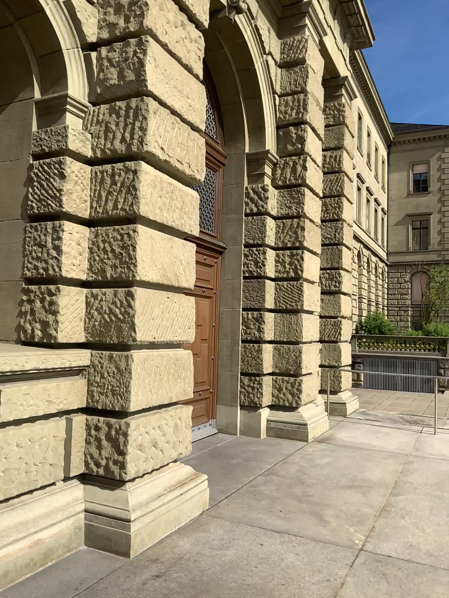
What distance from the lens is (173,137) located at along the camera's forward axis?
428cm

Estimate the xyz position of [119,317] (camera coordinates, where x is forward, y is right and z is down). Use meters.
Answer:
(3.94, -0.83, 0.20)

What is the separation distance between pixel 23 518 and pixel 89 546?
2.36ft

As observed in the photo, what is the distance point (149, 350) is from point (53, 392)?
801 mm

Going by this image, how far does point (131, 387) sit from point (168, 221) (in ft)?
4.71

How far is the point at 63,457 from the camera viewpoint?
373 cm

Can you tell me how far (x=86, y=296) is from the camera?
3963mm

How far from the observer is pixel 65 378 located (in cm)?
377

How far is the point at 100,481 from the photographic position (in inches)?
153

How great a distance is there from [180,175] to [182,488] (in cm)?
269

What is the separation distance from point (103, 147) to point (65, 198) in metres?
0.53

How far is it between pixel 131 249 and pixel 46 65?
171 cm

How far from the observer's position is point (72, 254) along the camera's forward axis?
395 centimetres

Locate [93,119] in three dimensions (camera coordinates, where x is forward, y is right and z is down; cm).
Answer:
(414, -108, -145)

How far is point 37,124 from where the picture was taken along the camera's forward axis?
414 cm

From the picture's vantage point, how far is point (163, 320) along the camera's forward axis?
4.17 m

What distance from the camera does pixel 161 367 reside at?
416cm

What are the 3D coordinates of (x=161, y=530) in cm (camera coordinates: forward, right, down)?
(389, -49, 187)
